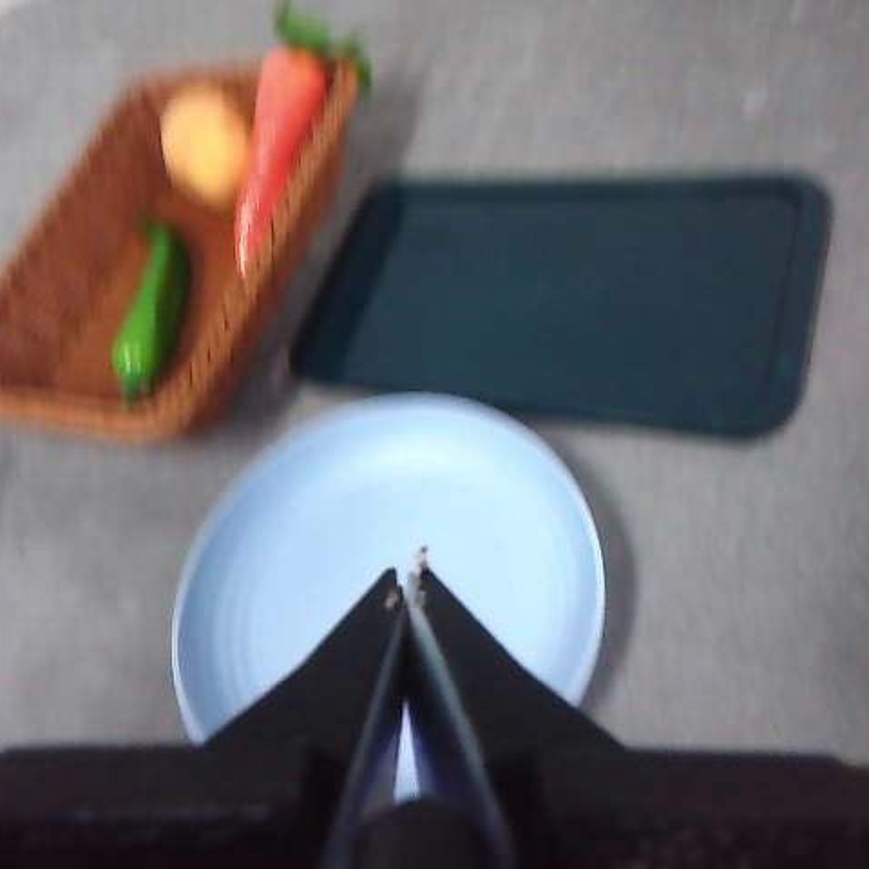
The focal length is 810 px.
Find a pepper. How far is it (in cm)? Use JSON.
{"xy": [152, 308], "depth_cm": 48.4}
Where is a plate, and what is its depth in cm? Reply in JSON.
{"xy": [390, 545], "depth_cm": 39.6}
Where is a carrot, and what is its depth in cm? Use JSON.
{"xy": [281, 127], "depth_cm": 48.7}
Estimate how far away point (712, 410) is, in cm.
37.3
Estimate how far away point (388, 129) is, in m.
0.560
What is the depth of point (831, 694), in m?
0.304
